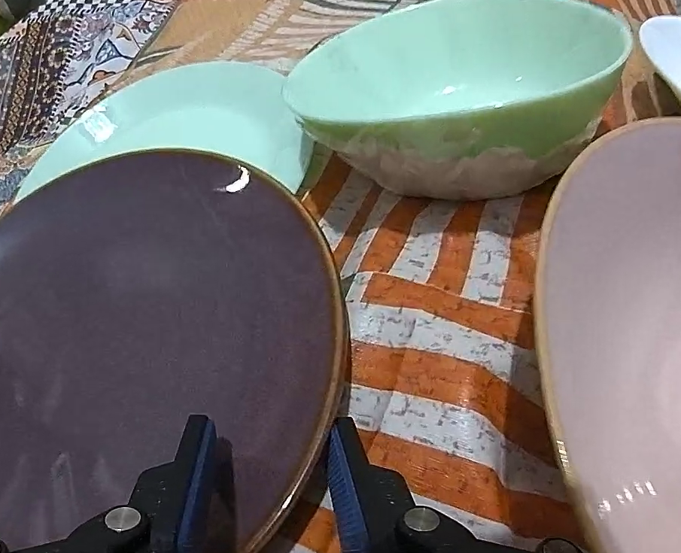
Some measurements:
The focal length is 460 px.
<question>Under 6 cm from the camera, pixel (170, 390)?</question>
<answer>No.</answer>
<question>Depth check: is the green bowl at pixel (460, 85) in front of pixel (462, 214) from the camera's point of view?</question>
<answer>No.</answer>
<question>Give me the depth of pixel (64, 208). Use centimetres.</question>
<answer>18.1 cm.</answer>
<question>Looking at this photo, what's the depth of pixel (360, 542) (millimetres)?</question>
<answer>74 mm.</answer>
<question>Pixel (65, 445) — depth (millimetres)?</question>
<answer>132 mm.</answer>
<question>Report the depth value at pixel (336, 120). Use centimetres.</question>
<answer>13.9 cm.</answer>
